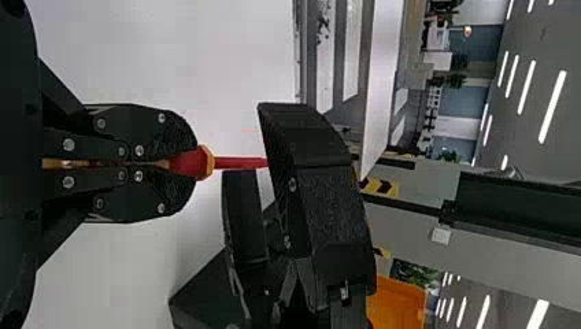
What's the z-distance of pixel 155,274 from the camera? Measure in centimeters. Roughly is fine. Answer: 38
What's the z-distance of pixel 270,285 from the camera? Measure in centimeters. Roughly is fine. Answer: 19
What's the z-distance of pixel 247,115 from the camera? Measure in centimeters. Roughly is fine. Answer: 50
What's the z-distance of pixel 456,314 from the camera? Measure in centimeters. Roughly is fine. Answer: 764
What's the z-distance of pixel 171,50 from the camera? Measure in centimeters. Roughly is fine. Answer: 35
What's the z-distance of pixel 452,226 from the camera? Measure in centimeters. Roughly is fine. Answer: 159
